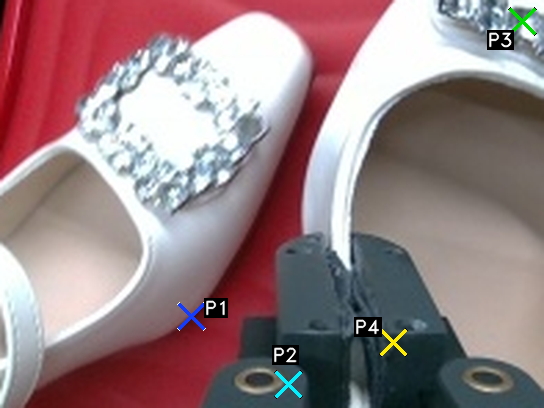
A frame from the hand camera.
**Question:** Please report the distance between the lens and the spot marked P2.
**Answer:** 7.1 cm

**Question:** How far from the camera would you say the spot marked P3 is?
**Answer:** 13.5 cm

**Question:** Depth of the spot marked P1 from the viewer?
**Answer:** 20.2 cm

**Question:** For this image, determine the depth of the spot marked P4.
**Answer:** 7.8 cm

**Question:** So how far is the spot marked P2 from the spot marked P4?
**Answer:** 1.6 cm

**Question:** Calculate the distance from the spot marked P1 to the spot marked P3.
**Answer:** 13.3 cm

